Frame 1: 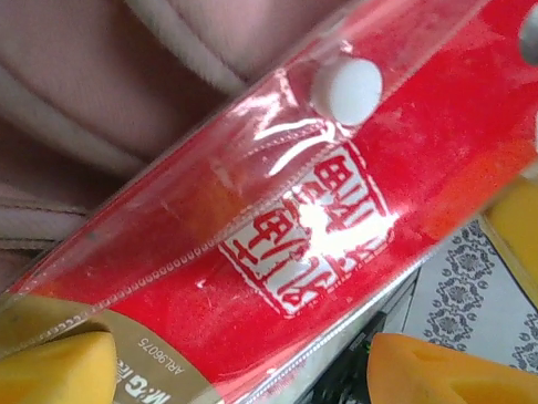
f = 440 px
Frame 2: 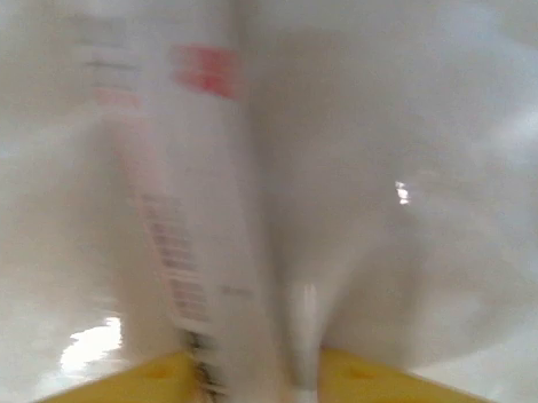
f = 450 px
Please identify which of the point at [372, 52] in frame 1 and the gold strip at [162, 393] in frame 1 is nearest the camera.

point at [372, 52] in frame 1

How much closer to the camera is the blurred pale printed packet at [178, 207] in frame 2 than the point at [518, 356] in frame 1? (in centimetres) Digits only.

64.3

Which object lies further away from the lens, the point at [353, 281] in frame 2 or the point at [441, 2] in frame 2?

point at [353, 281] in frame 2

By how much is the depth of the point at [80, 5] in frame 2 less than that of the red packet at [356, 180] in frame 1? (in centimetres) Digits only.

4.0

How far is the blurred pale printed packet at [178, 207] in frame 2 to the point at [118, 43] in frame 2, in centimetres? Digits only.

2.6

